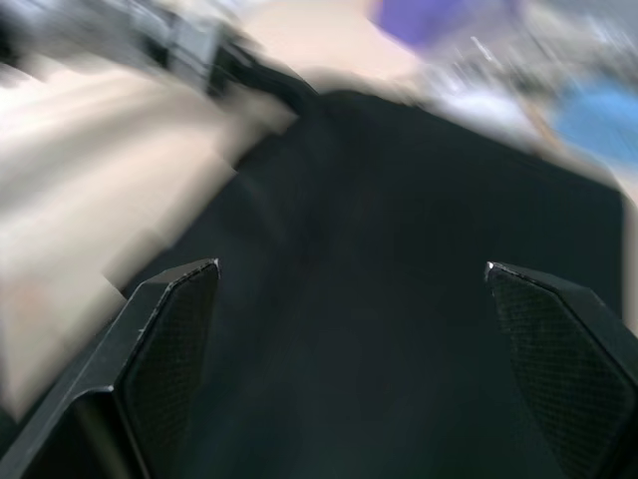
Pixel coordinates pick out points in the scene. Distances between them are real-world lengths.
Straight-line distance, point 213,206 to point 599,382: 10.9 in.
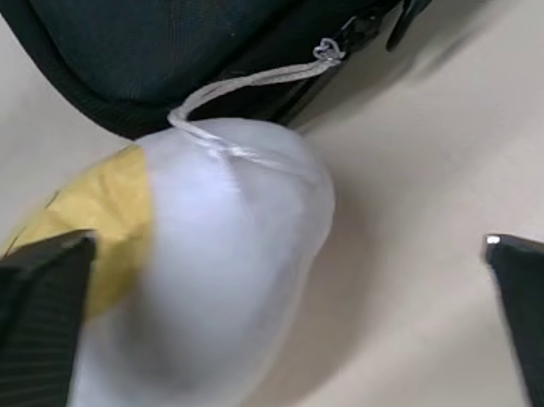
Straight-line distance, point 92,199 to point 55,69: 1.7 in.
